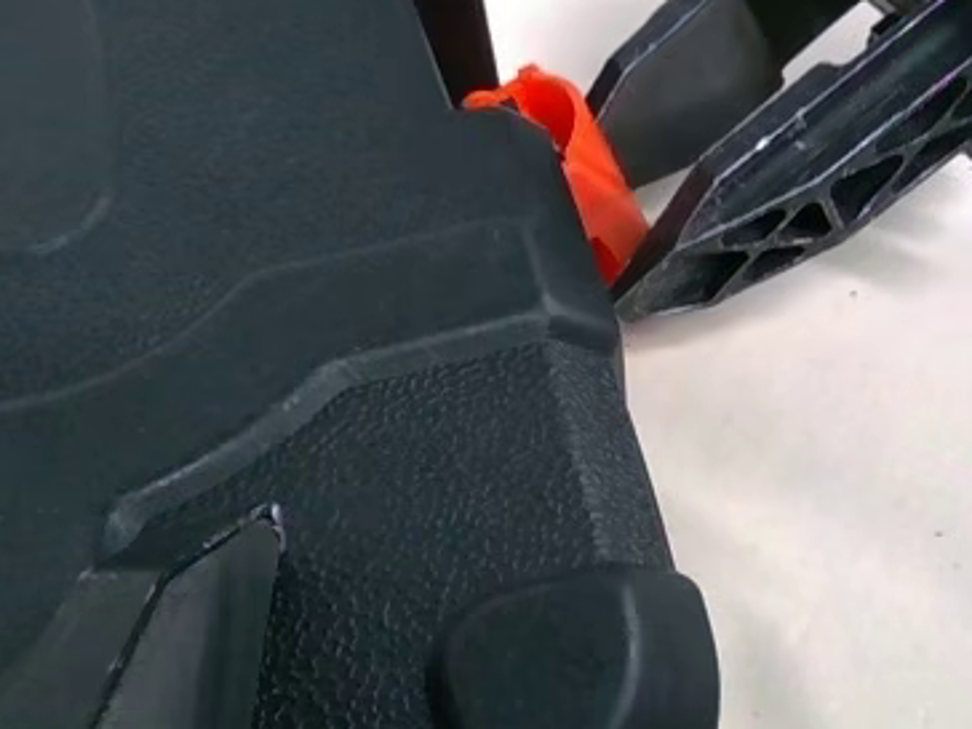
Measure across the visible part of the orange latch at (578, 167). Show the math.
True size ≈ 3.4 cm
Opposite edges: (511, 83), (639, 244)
Size in pixels = √((639 − 511)² + (244 − 83)²) = 206 px
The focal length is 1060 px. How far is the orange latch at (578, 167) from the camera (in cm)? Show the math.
Distance = focal length × true size / size in pixels = 1060 × 3.4 / 206 = 17.5 cm
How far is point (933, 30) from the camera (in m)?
0.152
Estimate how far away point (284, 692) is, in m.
0.098
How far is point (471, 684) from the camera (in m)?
0.095
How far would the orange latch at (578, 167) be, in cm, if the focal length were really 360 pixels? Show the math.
Distance = focal length × true size / size in pixels = 360 × 3.4 / 206 = 5.9 cm
